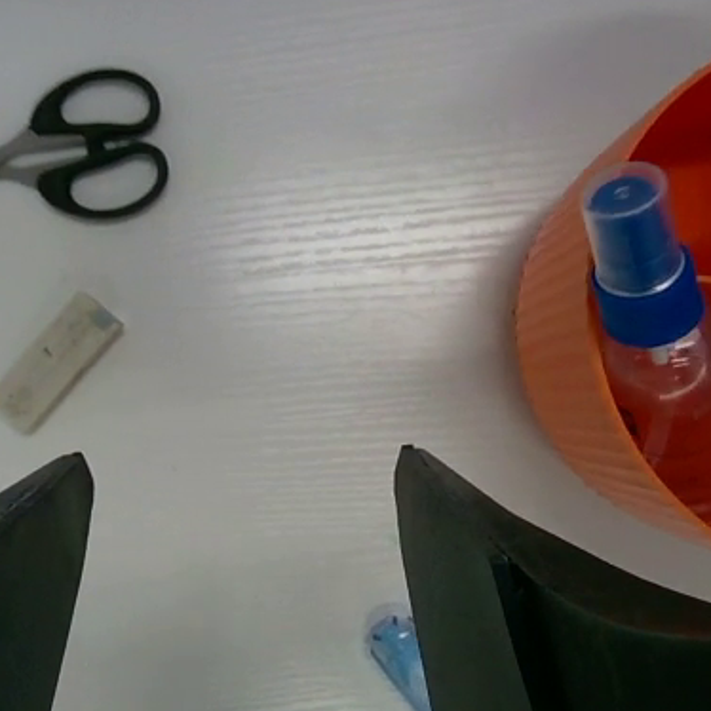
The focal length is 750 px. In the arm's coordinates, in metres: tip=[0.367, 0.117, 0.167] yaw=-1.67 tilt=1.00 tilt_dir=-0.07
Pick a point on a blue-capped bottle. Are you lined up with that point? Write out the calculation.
Blue-capped bottle: at (668, 362)
Spot straight below the gripper: (274, 469)
Error right in the picture ≈ 0.100 m
Error up in the picture ≈ 0.024 m
Picture right, in the arm's axes = (cos(yaw), sin(yaw)) = (cos(-1.67), sin(-1.67)) = (-0.099, -0.995)
Picture up, in the arm's axes = (-sin(yaw), cos(yaw)) = (0.995, -0.099)
Move = error right × picture right + error up × picture up = 0.100 × (-0.099, -0.995) + 0.024 × (0.995, -0.099) = (0.014, -0.102) m
Goal = tip + move = (0.367, 0.117) + (0.014, -0.102) = (0.381, 0.015) m
Length of the move = √(0.014² + (-0.102)²) = 0.103 m
Lined up (within 0.02 m)? 0.103 ≥ 0.02, so no
